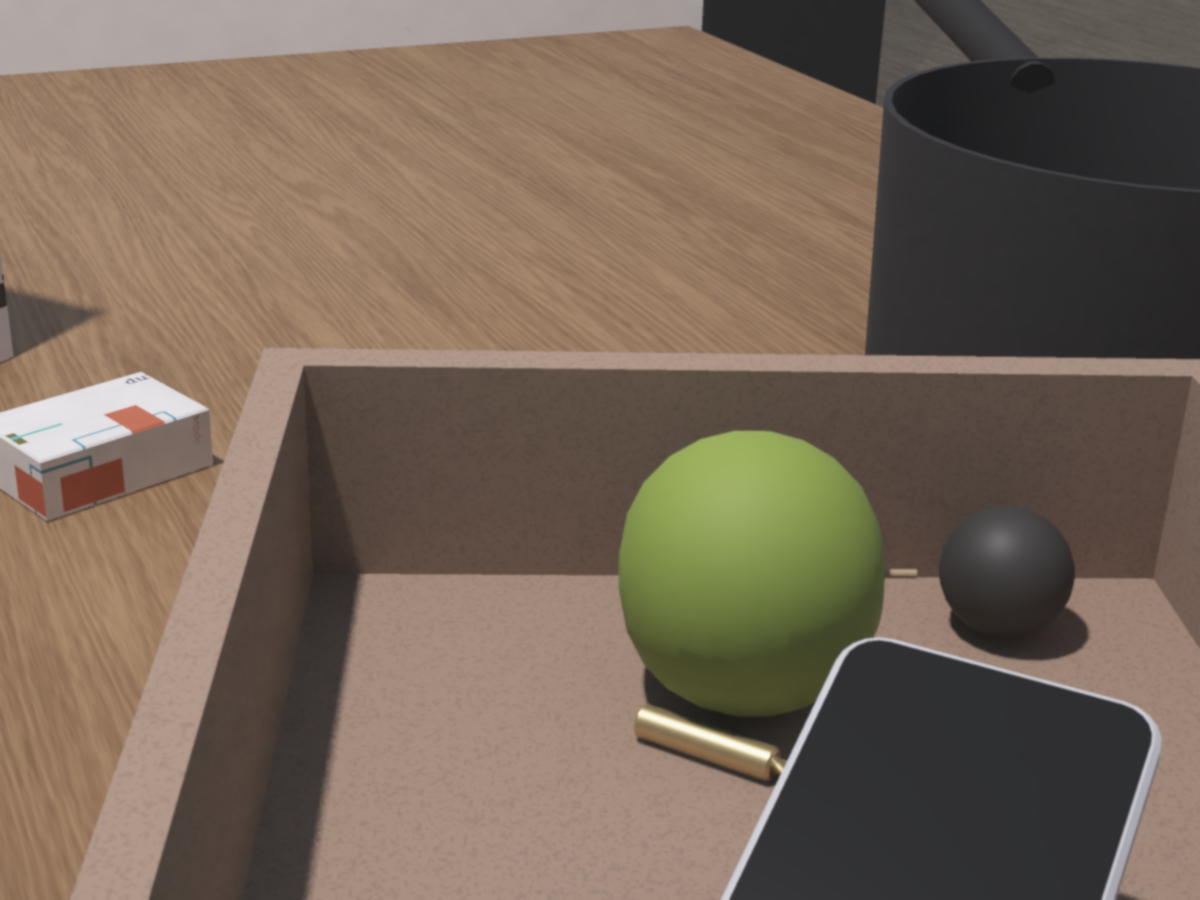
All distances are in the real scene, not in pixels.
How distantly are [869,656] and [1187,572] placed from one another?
17.7cm

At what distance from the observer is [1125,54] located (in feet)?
15.912

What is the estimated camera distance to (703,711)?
49.1cm

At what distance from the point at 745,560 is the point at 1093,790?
0.108m

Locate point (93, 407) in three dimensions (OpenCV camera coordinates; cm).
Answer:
(-17.9, -1.5, 61.6)

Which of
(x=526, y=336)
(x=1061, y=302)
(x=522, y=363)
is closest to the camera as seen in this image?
(x=522, y=363)

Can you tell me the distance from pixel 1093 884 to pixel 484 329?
451mm

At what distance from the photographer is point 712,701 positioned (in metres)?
0.465

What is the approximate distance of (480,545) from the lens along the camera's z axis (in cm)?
55.3

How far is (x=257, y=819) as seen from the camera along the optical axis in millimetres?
437

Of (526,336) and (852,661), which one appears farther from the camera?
(526,336)

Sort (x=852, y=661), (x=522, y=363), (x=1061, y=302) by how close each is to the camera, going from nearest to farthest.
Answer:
(x=852, y=661) < (x=522, y=363) < (x=1061, y=302)

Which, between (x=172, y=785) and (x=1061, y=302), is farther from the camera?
(x=1061, y=302)

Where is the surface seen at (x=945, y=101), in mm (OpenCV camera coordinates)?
(147, -148, 739)

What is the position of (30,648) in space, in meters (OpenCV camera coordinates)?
(-0.169, 0.059, 0.515)

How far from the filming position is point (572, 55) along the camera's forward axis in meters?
1.243

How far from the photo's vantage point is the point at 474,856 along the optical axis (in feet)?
1.412

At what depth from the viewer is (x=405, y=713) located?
0.486 metres

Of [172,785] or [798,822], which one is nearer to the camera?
[172,785]

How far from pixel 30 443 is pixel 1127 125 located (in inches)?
18.92

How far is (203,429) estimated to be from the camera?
2.034 feet

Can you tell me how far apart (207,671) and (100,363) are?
14.57 inches

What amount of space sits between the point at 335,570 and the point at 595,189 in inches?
17.45
